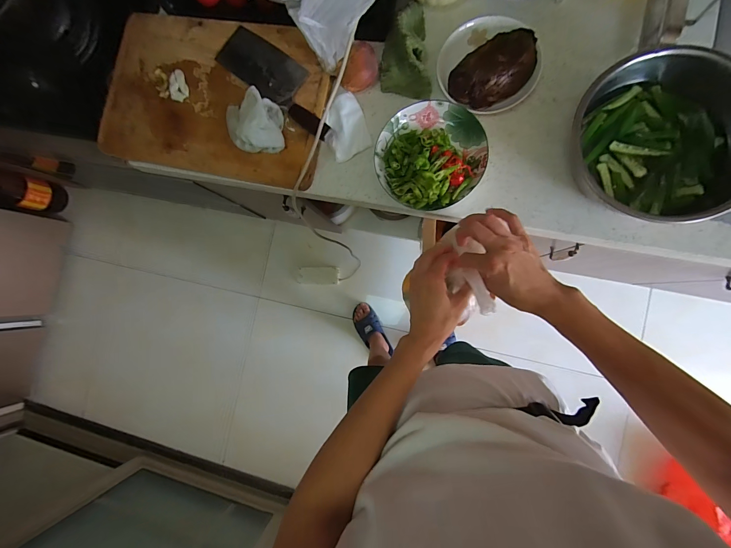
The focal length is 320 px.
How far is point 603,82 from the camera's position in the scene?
1.564 ft

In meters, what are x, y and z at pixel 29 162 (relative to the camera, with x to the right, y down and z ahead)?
(-1.376, -0.457, 1.296)

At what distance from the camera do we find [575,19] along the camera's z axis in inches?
22.51

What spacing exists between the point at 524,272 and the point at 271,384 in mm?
1342

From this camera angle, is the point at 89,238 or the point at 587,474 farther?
the point at 89,238

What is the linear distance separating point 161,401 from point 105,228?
88.8cm

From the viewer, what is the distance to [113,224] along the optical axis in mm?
1437

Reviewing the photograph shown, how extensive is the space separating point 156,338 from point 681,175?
2034 millimetres

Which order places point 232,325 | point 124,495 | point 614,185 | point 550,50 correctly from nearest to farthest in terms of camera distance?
point 614,185
point 550,50
point 124,495
point 232,325

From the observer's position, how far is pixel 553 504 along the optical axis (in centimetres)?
22.6

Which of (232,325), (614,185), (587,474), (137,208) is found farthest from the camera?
(232,325)

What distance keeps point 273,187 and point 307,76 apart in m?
0.22

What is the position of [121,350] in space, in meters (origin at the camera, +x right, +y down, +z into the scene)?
(-1.246, 0.390, 1.613)

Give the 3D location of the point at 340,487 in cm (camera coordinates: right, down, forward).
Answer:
(-2.4, 20.9, 30.9)

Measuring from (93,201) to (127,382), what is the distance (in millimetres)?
895

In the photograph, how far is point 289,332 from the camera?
1.47m

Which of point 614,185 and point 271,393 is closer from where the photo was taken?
point 614,185

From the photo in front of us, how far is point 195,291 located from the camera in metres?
1.71

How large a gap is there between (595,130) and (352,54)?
0.43 meters

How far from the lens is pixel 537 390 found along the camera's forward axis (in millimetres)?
421

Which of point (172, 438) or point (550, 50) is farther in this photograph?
point (172, 438)

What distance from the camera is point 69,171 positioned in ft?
4.64

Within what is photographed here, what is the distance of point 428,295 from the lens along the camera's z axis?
40.7 cm
